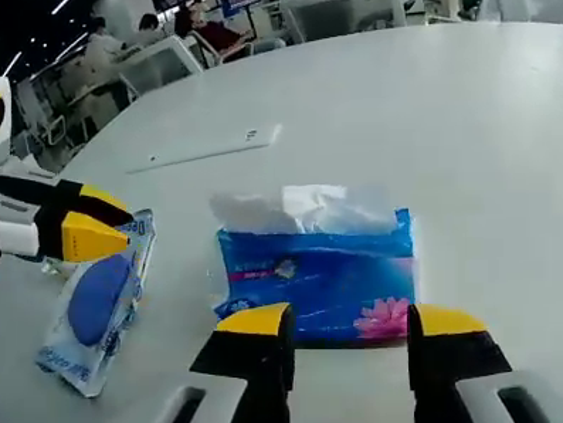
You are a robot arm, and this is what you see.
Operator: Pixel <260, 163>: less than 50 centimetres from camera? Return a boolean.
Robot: true
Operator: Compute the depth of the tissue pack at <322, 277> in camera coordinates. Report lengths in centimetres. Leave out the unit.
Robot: 18.9
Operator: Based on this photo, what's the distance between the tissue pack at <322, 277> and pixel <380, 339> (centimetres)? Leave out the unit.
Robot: 5.8
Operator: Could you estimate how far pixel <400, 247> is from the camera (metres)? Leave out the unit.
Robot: 0.165
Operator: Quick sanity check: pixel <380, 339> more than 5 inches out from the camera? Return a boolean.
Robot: true
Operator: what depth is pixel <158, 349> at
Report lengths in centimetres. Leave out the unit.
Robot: 22.6
